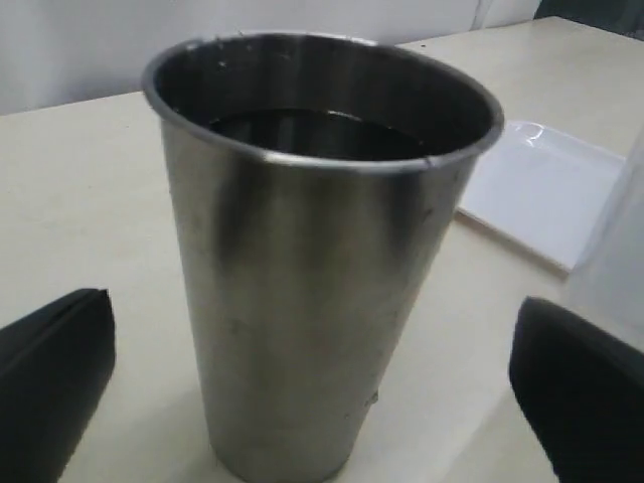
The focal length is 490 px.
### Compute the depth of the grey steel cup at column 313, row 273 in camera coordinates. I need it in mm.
111mm

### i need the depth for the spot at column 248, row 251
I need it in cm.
11.0cm

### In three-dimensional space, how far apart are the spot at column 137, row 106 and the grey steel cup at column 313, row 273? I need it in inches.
14.7in

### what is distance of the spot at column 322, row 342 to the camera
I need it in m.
0.128m

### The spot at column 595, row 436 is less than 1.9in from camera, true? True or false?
false

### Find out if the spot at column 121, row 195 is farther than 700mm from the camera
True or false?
false

